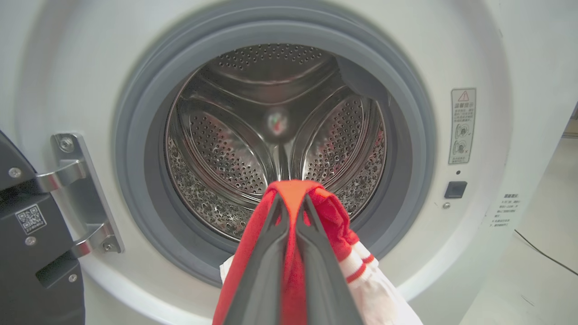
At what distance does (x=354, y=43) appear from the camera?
6.61 inches

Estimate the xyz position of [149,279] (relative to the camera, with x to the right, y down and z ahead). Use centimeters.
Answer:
(-16.8, 12.8, 26.0)

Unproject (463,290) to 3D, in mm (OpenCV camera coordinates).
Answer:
(221, 149, 271)

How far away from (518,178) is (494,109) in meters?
0.077

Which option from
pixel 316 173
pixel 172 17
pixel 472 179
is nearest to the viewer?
pixel 172 17

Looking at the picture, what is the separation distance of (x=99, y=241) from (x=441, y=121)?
354mm

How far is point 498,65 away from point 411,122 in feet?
0.258

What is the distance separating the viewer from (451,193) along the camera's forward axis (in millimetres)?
224

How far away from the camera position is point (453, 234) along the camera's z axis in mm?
248

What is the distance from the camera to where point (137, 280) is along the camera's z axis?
260 millimetres

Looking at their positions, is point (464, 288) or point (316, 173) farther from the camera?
point (316, 173)

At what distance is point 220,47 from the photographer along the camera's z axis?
168 millimetres

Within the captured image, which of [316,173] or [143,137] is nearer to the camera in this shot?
[143,137]

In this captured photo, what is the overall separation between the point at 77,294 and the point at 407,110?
353 mm

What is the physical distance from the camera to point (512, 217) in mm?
220

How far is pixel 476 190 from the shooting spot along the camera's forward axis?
222mm

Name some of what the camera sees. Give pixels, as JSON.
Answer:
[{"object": "door", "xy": [31, 270]}]

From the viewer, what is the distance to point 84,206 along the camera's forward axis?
209 mm
